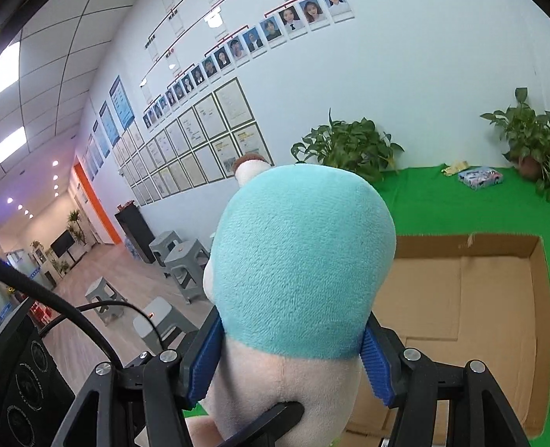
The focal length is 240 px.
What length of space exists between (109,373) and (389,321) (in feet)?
2.038

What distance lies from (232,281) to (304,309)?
0.107ft

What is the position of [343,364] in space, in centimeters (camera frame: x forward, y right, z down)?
(9.8, 3.3, 6.8)

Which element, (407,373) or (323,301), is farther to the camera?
(323,301)

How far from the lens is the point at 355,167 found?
148.6cm

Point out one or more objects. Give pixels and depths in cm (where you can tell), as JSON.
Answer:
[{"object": "open cardboard box", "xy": [484, 302]}, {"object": "small printed box", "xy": [480, 177]}, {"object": "toy", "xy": [300, 270], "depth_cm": 9.1}, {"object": "green cloth table", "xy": [445, 204]}]

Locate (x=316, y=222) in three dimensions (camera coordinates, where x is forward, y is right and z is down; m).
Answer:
(0.094, 0.016, 0.000)

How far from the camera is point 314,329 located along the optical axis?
3.62 inches

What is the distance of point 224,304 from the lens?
0.328ft

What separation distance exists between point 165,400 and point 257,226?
0.245 feet

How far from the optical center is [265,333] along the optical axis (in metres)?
0.093

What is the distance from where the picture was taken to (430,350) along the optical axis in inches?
16.41

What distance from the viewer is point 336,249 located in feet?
0.307

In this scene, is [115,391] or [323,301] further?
[323,301]

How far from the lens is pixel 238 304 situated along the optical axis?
3.81 inches

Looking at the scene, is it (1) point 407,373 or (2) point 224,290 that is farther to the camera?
(2) point 224,290

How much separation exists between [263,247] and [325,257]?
0.025 metres

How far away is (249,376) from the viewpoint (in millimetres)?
93
